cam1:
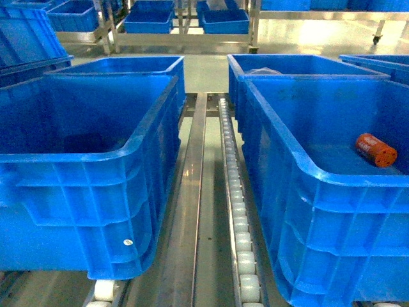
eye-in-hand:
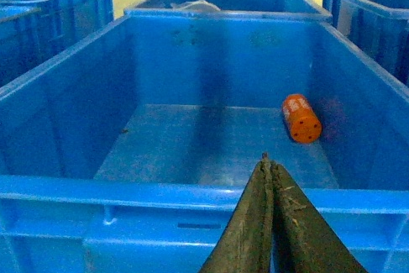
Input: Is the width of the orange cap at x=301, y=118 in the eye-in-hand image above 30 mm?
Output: Yes.
